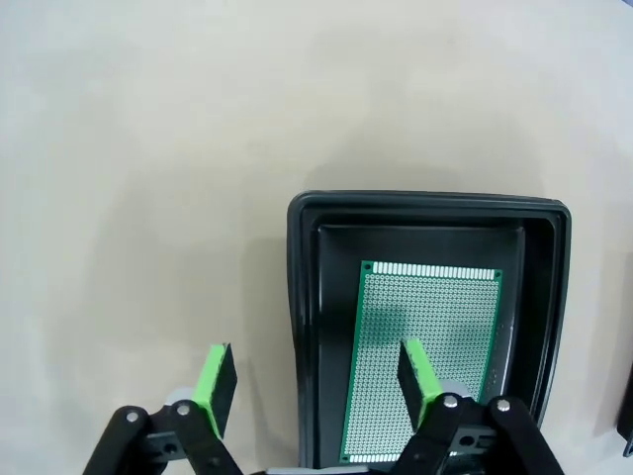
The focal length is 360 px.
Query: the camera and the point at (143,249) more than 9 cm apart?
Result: Yes
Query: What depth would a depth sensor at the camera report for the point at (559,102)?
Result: It's 17.8 cm away.
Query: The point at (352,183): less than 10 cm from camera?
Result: No
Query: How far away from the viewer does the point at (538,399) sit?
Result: Approximately 15.7 cm.
